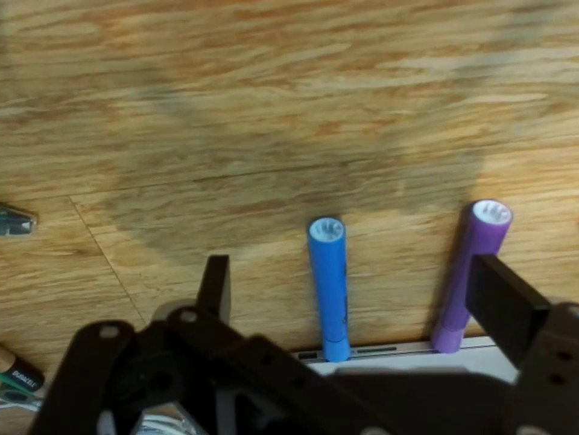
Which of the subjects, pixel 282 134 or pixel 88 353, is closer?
pixel 88 353

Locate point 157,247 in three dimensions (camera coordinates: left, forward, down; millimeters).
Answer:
(70, 232, 16)

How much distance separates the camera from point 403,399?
0.089 metres

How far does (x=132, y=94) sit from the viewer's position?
6.78 inches

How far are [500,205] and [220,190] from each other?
13.1 centimetres

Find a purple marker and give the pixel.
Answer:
(471, 260)

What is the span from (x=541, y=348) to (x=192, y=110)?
0.143m

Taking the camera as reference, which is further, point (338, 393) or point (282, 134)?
point (282, 134)

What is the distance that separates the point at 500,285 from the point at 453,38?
0.290 ft

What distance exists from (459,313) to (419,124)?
4.90 inches

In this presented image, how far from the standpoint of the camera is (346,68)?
16.9cm

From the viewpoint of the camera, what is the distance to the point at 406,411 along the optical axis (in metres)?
0.086

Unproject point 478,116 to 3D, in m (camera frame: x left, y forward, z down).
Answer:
(-0.077, 0.185, -0.041)

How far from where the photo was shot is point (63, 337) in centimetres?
29.0

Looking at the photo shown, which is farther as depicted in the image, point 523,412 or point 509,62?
point 509,62

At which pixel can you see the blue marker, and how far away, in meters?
[327,284], 0.230 meters

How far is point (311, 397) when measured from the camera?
0.261 ft

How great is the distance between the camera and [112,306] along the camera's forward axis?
267 mm

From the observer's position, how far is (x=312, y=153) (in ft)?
0.638
